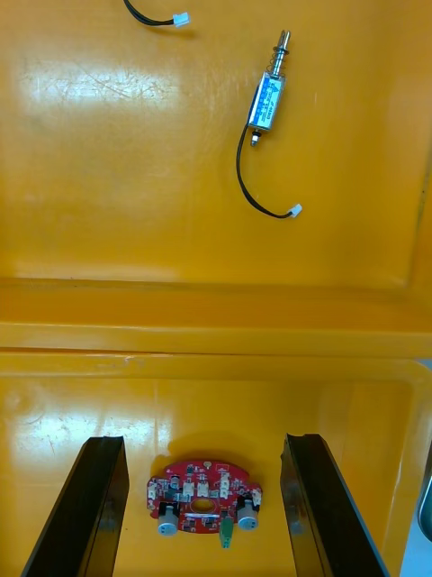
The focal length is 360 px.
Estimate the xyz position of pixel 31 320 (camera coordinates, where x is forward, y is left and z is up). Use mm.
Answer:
(186, 93, -22)

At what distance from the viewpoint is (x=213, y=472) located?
0.268 metres

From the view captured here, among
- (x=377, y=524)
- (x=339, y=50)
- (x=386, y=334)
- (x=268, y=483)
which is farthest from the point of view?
(x=268, y=483)

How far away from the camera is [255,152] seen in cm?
22.1

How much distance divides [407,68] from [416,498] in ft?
0.852

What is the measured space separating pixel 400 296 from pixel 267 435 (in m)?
0.143

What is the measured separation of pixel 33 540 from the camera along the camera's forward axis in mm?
301

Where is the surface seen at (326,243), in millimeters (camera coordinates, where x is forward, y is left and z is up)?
(236, -80, 24)

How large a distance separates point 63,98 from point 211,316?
0.159 meters

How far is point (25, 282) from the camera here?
0.791 feet

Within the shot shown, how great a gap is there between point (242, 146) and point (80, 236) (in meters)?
0.120

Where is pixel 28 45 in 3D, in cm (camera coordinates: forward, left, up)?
(20.5, 10.5, 13.7)

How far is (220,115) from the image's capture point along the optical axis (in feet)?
0.707

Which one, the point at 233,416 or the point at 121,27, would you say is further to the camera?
the point at 233,416

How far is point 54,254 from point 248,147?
14.6 cm

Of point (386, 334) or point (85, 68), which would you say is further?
point (85, 68)

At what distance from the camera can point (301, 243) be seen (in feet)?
0.776

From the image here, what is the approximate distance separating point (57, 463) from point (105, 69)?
0.288 m

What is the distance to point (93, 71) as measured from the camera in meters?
0.208

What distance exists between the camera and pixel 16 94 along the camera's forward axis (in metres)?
0.211

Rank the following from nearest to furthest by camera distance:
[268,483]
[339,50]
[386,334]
[386,334]
[339,50]
[268,483]

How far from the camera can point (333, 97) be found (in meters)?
0.213
